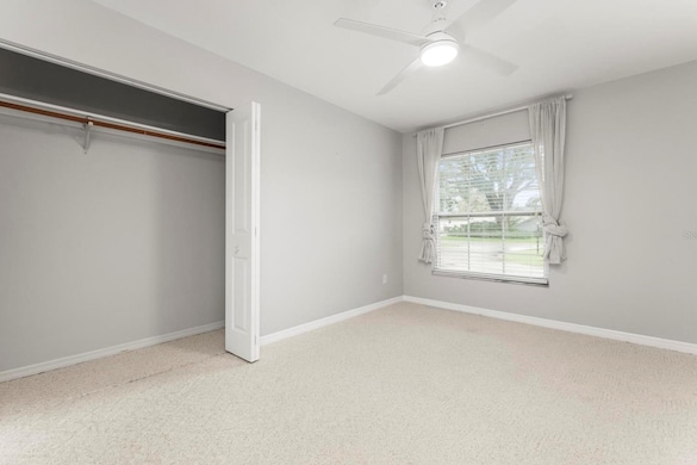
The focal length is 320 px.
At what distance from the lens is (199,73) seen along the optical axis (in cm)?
267

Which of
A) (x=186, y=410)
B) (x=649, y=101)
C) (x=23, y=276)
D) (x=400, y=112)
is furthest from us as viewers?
(x=400, y=112)

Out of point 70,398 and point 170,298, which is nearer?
point 70,398

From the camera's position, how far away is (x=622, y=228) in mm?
3276

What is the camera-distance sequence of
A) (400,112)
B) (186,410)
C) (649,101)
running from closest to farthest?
1. (186,410)
2. (649,101)
3. (400,112)

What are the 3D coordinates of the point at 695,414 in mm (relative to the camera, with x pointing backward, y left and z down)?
(-1926, -2033, 1066)

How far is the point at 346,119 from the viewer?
13.5 feet

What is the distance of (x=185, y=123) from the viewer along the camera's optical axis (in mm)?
3573

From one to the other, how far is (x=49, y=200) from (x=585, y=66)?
4763 millimetres

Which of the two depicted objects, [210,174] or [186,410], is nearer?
[186,410]

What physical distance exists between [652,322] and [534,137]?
85.3 inches

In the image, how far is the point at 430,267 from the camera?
4.72m

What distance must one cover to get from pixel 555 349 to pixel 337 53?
3277mm

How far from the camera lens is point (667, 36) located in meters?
2.56

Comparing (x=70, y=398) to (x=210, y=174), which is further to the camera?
(x=210, y=174)

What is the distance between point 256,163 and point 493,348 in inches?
106

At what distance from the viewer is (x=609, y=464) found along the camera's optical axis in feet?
4.95

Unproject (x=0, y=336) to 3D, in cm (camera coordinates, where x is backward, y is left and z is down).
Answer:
(-234, 254, 76)

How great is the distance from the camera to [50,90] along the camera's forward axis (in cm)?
268

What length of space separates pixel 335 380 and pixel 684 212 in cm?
342

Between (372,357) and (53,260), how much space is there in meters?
2.74

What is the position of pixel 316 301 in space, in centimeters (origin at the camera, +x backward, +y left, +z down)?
(-373, 37, 79)

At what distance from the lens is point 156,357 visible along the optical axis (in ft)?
9.18
